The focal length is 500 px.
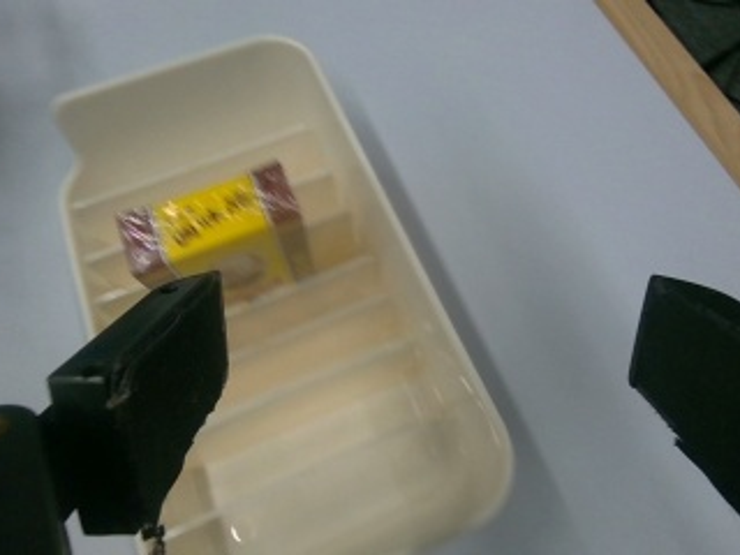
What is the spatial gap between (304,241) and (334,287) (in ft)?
0.165

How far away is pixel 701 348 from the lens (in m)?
0.075

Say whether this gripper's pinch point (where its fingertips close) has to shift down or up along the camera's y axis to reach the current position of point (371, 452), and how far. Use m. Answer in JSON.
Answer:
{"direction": "down", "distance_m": 0.084}

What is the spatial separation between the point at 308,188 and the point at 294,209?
8.0 cm

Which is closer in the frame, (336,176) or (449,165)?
(336,176)

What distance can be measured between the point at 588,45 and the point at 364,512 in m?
0.353

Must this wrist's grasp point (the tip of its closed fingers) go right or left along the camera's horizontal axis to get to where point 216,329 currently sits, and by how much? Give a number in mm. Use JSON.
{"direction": "left", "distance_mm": 38}

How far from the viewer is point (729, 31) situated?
1.347m

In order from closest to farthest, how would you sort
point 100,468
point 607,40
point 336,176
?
point 100,468, point 336,176, point 607,40

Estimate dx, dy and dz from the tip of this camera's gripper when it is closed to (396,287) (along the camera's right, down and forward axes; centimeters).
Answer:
(0.1, -0.2, 11.2)

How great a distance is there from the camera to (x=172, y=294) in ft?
0.279

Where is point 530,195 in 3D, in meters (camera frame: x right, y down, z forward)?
(0.103, -0.053, 0.320)

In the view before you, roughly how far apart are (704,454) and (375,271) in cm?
17.2

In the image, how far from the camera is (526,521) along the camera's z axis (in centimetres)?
24.9

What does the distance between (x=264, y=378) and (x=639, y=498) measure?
0.669ft

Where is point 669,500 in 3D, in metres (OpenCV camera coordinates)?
(0.153, 0.114, 0.252)

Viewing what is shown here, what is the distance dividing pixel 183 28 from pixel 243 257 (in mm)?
273

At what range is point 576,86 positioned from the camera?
35.3cm

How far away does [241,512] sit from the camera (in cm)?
24.9

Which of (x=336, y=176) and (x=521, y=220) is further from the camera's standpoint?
(x=521, y=220)

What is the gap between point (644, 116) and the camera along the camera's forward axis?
0.344 meters

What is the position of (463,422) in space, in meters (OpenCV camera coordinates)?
(0.037, 0.057, 0.198)

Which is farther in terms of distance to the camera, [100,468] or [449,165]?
[449,165]

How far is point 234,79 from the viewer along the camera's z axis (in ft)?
0.837

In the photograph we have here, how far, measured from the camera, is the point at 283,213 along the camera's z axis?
172 millimetres

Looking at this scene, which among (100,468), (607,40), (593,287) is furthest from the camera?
(607,40)

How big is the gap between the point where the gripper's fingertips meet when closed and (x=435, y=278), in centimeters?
18.9
